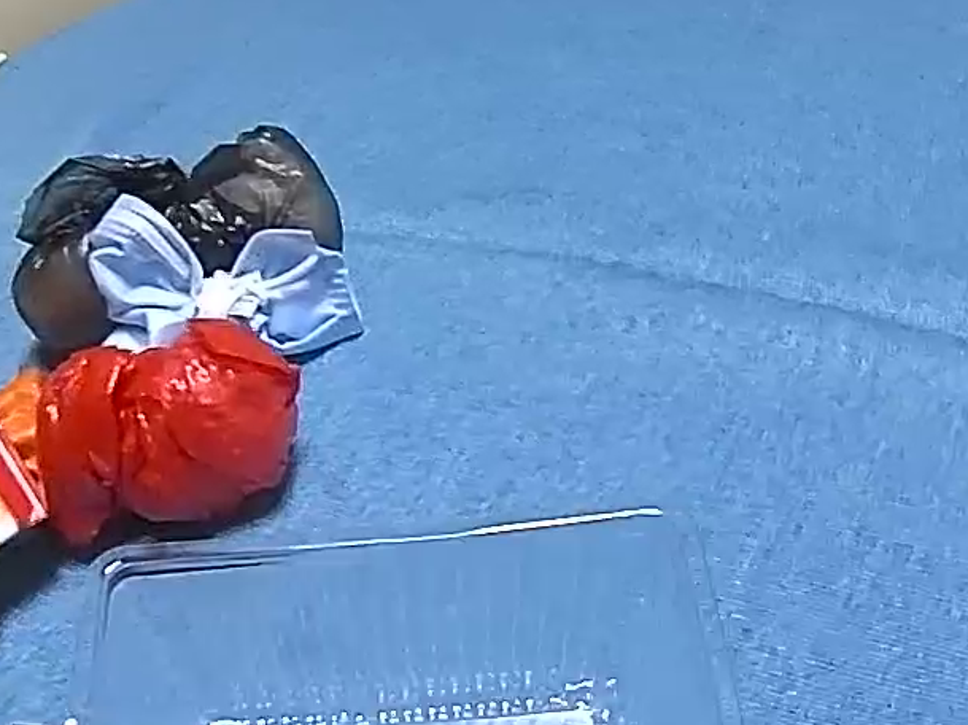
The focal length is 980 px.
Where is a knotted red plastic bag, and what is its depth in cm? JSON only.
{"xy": [172, 434], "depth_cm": 23.1}
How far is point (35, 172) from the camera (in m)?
0.49
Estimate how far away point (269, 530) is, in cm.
25.8
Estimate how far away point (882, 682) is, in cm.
17.9
